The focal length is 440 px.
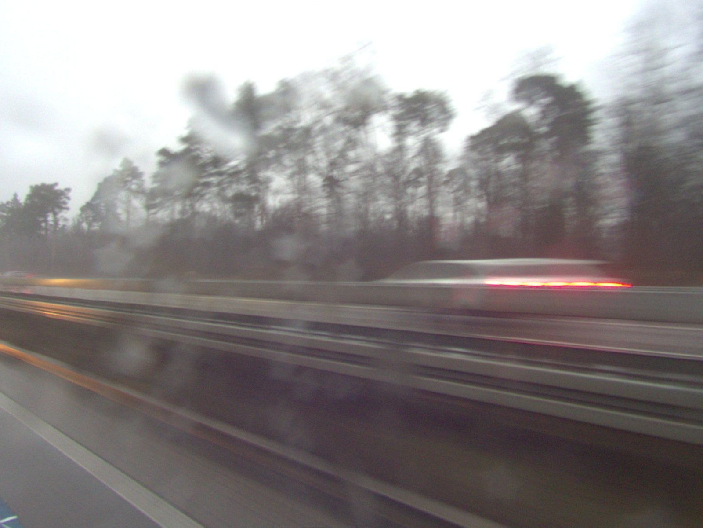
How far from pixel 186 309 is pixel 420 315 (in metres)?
4.47

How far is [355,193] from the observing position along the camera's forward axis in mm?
39064

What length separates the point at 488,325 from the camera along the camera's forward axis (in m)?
3.54

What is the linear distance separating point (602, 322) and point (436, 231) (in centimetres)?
3267

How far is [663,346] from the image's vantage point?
3.20 m

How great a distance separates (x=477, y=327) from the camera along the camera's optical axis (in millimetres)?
3631

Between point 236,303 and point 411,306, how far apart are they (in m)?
2.31

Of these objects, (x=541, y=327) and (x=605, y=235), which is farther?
(x=605, y=235)

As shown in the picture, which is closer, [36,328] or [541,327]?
[541,327]

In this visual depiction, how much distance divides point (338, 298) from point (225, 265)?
163 ft

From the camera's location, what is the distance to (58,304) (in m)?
9.54

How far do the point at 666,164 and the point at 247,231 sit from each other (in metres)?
44.2

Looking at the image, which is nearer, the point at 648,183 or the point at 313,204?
the point at 648,183

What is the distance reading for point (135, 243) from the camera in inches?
2401

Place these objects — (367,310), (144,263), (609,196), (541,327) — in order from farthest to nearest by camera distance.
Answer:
(144,263)
(609,196)
(367,310)
(541,327)

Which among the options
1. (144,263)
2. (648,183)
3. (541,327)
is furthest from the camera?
(144,263)

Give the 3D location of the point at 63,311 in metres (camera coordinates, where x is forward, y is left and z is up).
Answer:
(8.43, 5.79, -0.93)

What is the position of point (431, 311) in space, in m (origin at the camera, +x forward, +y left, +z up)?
(3.67, -0.65, -0.38)

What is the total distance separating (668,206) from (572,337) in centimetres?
683

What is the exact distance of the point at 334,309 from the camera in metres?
4.32

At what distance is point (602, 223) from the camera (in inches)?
368

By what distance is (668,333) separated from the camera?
9.70ft

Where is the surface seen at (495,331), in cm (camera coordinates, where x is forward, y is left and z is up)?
(357, -113, -52)
